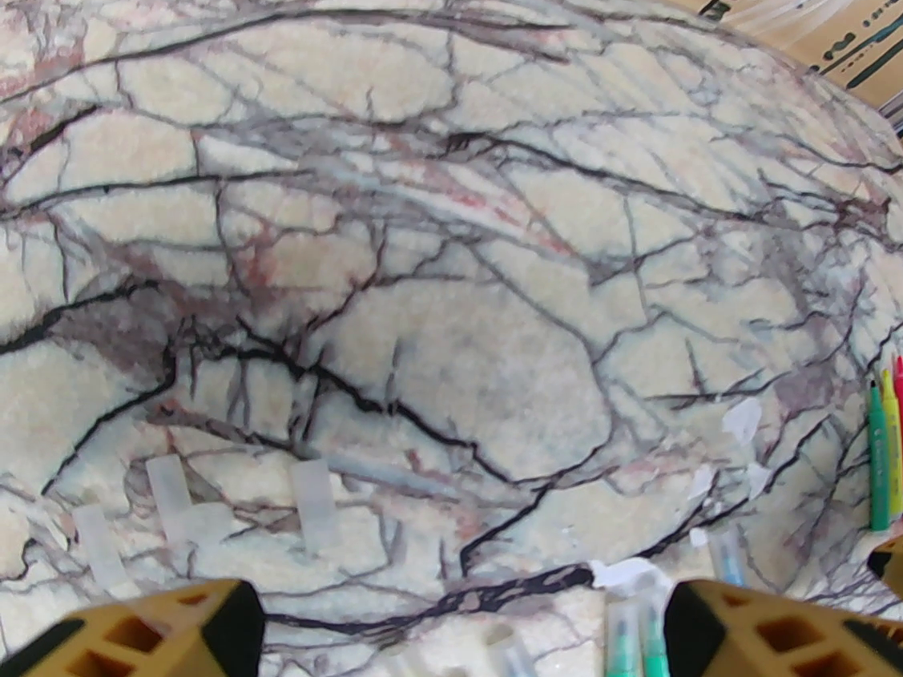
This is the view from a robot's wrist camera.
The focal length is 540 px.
> Is it true or false that the red pen near 902,387 lies on the side of the yellow pen near 407,669 opposite the left?
True.
> From the viewpoint of someone looking out from the camera, is the red pen near 902,387 on their right or left?
Right.
> If a flash went off at the camera, which object would its light reach last, the blue pen near 510,658 or the red pen near 902,387?
The red pen.
> Were both items moved onto the same ray from the camera without changing their distances, which would be the occluder, the yellow pen near 407,669 or the red pen near 902,387?
The yellow pen.
> If the image were displayed upside down on a monitor, which of the yellow pen near 407,669 or the red pen near 902,387 would a viewer see further down the screen?
The red pen.
